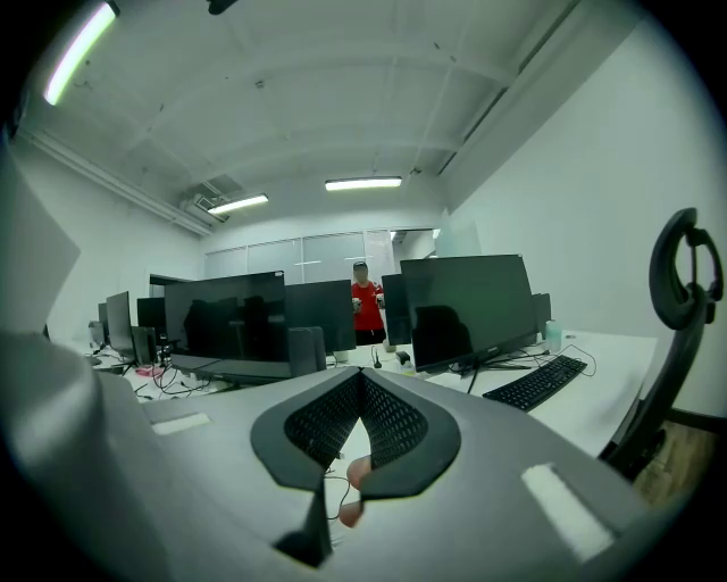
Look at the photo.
**Please report the distance between the lens and the spot at pixel (349,266).**
The depth is 3.00 m.

**Determine whether the spot at pixel (215,249) or the spot at pixel (253,173) is closer to the camera.**
I'd say the spot at pixel (253,173).

**how far away is the spot at pixel (248,184) from the camera in this shot**
It's roughly 2.81 m from the lens.

**I'd like to know the distance between the spot at pixel (397,238) and the spot at pixel (215,249).**
Straight line: 3.84 m.

**Work out how far the spot at pixel (349,266) is from the spot at pixel (253,173).**
Somewhere around 2.56 m.

**What's the spatial distance between the spot at pixel (451,181) and the spot at pixel (248,184)?**
Roughly 4.05 m in a straight line.

